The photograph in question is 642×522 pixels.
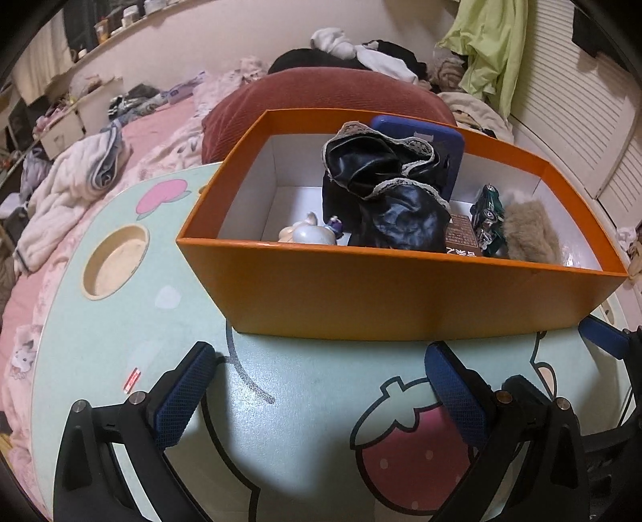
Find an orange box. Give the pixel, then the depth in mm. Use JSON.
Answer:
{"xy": [401, 292], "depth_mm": 82}

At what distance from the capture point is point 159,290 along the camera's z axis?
132 mm

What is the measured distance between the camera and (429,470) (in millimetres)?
76

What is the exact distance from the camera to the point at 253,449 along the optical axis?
8.5 centimetres

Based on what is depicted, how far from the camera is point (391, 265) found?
0.071 meters

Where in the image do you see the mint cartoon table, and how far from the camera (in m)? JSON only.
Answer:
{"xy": [301, 421], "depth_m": 0.094}

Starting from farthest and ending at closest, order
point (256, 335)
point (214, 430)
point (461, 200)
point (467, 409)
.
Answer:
point (461, 200) → point (256, 335) → point (214, 430) → point (467, 409)

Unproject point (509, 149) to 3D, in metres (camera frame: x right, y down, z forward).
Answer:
(0.154, -0.100, 0.138)

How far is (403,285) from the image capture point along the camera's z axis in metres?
0.078

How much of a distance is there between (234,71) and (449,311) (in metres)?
1.211

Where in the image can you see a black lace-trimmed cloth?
(384, 192)

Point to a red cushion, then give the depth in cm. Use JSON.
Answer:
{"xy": [329, 96], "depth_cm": 21.3}

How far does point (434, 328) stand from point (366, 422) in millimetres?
52

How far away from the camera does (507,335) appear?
11.2cm

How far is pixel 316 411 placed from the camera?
0.317 ft

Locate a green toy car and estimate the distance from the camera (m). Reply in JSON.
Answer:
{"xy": [487, 217], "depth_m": 0.142}

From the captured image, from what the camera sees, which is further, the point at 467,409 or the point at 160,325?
the point at 160,325

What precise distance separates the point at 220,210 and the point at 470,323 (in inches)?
4.83

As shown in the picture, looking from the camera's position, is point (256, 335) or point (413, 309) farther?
point (256, 335)

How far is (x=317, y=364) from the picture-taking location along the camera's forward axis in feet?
0.359

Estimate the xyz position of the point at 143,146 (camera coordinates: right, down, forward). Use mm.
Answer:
(-616, -441, 612)

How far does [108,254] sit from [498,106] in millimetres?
1078
